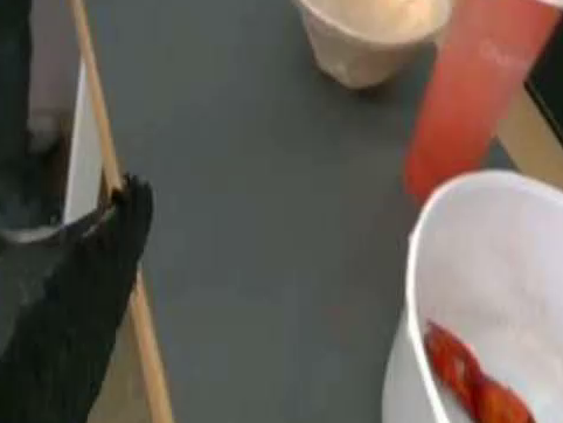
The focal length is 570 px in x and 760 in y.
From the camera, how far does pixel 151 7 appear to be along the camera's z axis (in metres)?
0.550

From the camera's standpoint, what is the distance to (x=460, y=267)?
408mm

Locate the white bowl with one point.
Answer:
(539, 390)

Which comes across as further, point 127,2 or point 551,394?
point 127,2

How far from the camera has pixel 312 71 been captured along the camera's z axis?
1.865 ft

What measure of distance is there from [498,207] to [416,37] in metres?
0.174

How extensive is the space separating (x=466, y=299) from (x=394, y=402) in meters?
0.132

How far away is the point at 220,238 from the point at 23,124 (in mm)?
906

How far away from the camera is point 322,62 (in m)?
0.552

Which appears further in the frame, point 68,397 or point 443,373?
point 443,373

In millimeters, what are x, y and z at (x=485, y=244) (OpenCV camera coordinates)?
(149, 18, 402)

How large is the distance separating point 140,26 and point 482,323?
358mm

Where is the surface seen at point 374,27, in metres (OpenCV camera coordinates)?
(0.102, -0.151, 0.614)

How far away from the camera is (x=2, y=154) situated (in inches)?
46.48

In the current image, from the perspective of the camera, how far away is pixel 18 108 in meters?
1.140

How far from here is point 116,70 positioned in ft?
1.598

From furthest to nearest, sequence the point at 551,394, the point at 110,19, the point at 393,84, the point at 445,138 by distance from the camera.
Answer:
the point at 393,84 → the point at 110,19 → the point at 445,138 → the point at 551,394

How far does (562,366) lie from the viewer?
412 mm
